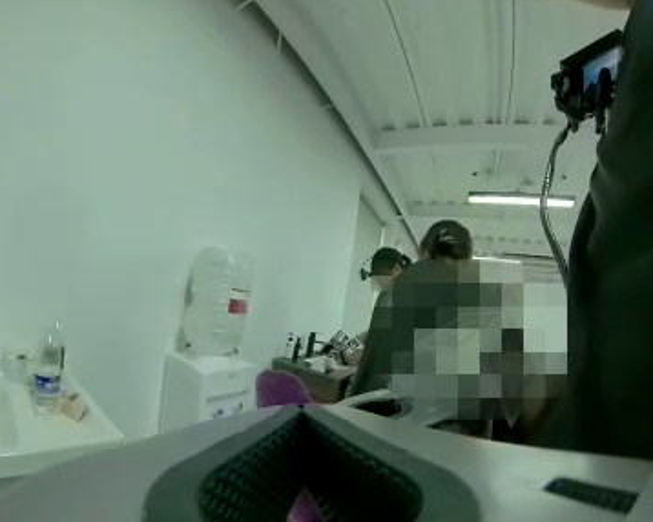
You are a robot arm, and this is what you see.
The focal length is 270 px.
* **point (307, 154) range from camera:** 6.5 ft
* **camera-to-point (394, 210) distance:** 13.5 ft
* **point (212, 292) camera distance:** 3.5 ft
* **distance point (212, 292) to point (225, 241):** 1.2 ft
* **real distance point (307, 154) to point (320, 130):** 1.0 ft
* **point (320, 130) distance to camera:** 7.0 ft
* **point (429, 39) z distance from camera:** 5.1 ft
